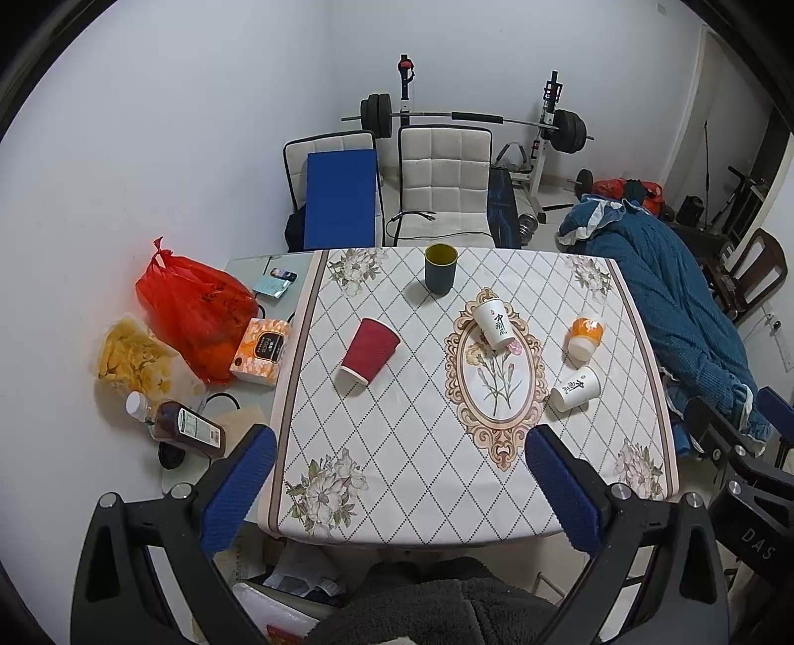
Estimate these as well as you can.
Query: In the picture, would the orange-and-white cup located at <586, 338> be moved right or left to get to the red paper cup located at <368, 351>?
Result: Left
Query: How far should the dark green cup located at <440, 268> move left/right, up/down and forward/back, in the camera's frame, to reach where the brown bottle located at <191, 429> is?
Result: Left by 448 mm / down by 302 mm / back by 189 mm
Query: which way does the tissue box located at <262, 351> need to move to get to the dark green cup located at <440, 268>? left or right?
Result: Right
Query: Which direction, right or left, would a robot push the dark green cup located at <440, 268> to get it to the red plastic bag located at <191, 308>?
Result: Left
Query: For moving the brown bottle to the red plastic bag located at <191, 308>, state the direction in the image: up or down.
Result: Up
